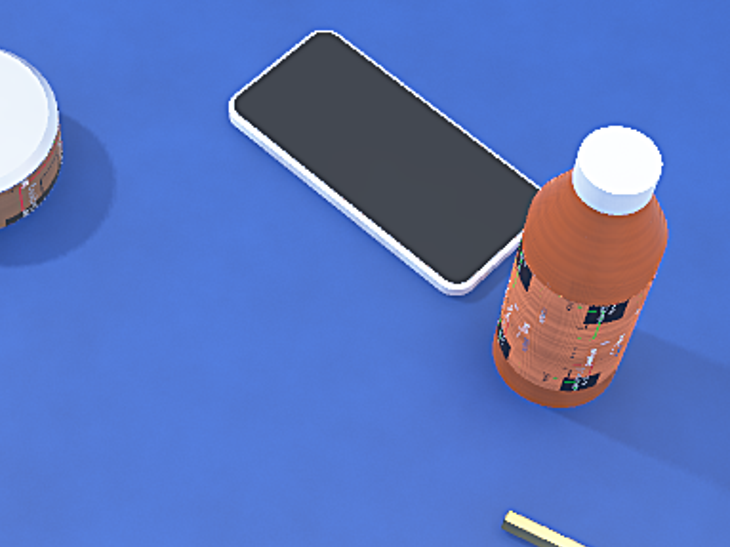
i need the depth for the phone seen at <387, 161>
81 centimeters.
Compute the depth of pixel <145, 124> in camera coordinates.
82 centimeters.
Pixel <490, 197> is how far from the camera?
81 centimeters.
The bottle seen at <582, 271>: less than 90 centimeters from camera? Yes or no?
Yes.
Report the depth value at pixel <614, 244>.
67 centimeters.
